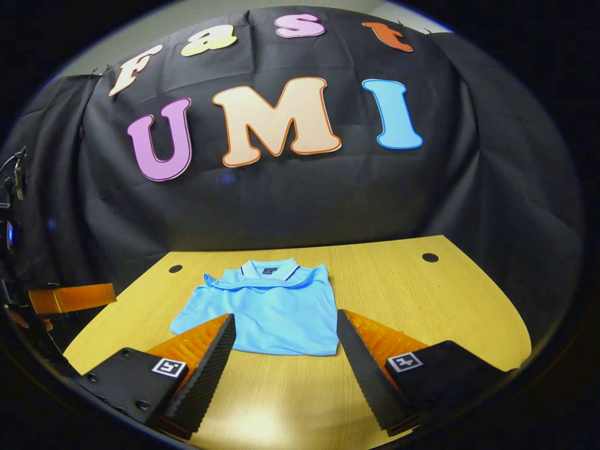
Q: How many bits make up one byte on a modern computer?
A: Eight bits
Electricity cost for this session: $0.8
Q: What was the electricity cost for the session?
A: $0.8
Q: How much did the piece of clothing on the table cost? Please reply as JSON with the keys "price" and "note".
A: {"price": null, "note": "The photo doesn't show what it cost, so I can't tell."}
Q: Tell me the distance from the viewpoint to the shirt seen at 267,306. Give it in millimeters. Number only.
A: 391
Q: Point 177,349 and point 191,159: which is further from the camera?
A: point 191,159
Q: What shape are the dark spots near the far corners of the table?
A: Round
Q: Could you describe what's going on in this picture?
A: A light blue collared shirt lies partly folded on a pale wooden table, with the two jaws of a gripper reaching in from the bottom. Behind the table hangs a black cloth decorated with big colourful letters. The wide, curved view suggests a fisheye lens.
